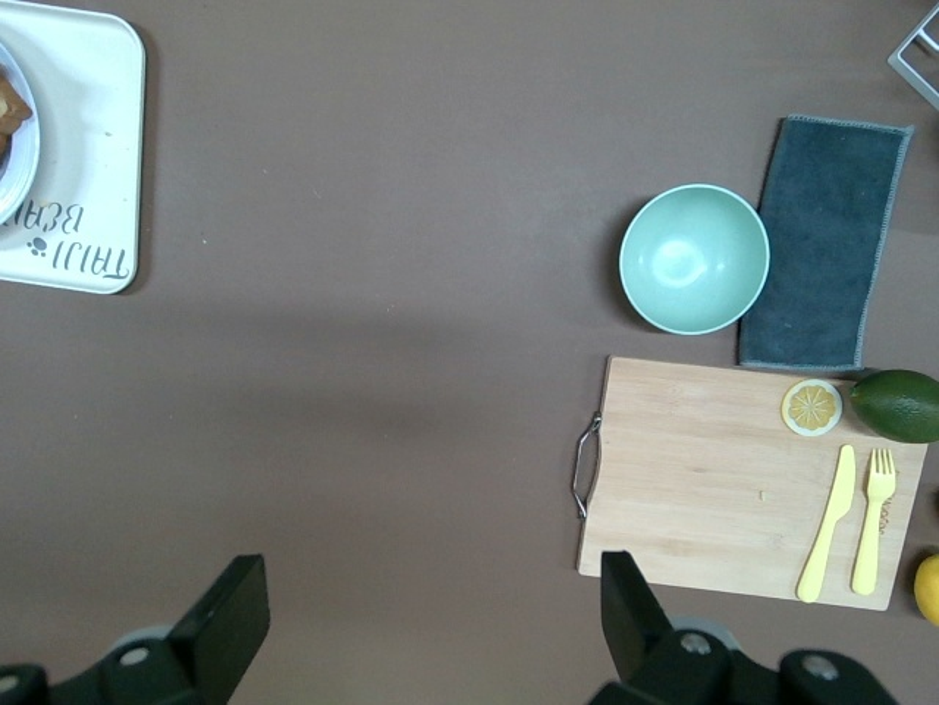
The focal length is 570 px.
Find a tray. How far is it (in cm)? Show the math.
Position in the image: (709, 491)
Edge pixels: (741, 592), (768, 373)
Apparent span = sqrt((768 - 741)^2 + (592 - 373)^2) = 221 px
Real span ≈ 23.5 cm
Distance = focal length * real span / apparent span = 570 * 23.5 / 221 = 60.6 cm
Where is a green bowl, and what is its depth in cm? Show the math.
Position in the image: (696, 246)
Edge pixels: (640, 313), (749, 204)
Apparent span = sqrt((749 - 640)^2 + (313 - 204)^2) = 154 px
Real span ≈ 13.4 cm
Distance = focal length * real span / apparent span = 570 * 13.4 / 154 = 49.6 cm
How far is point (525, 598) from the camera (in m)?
0.62
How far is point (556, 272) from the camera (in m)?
0.56
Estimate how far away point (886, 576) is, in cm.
58.9
